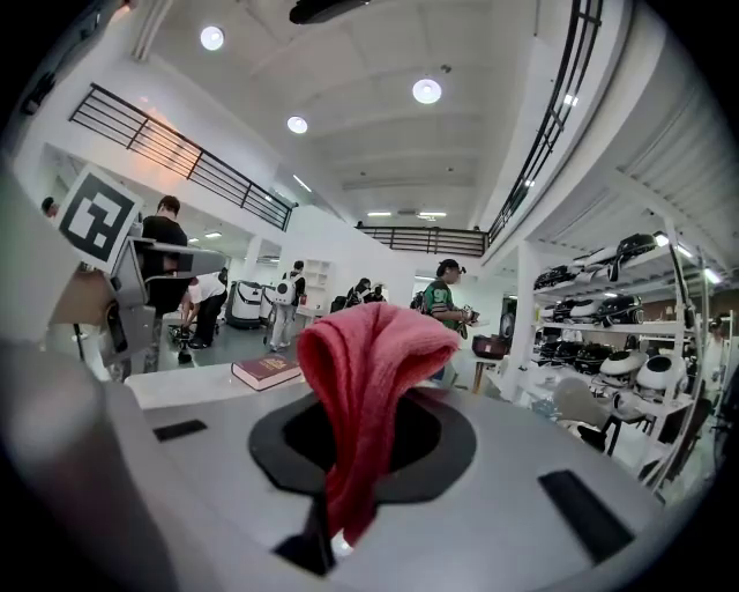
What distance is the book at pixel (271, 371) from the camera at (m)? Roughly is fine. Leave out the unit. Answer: 0.5
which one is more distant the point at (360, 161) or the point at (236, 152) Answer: point at (360, 161)
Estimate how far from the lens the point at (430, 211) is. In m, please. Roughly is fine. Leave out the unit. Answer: 6.1
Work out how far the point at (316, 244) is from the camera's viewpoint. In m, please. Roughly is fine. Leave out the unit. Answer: 4.0
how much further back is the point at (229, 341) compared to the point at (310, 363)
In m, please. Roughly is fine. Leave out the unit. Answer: 2.3
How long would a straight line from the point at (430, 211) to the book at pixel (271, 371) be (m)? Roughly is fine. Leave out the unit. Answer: 7.0
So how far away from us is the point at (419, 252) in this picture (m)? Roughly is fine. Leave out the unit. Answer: 4.9
